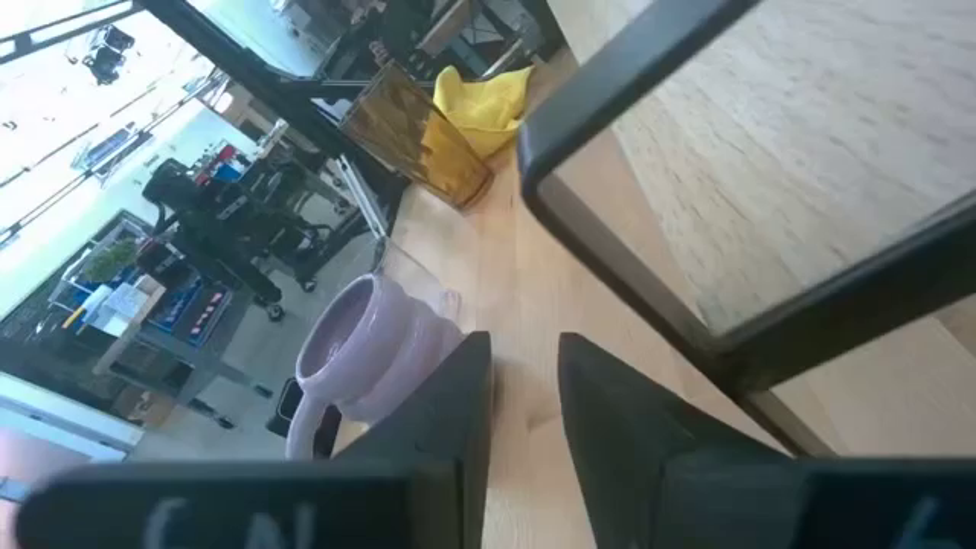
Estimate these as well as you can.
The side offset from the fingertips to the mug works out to 7.3 cm to the left.
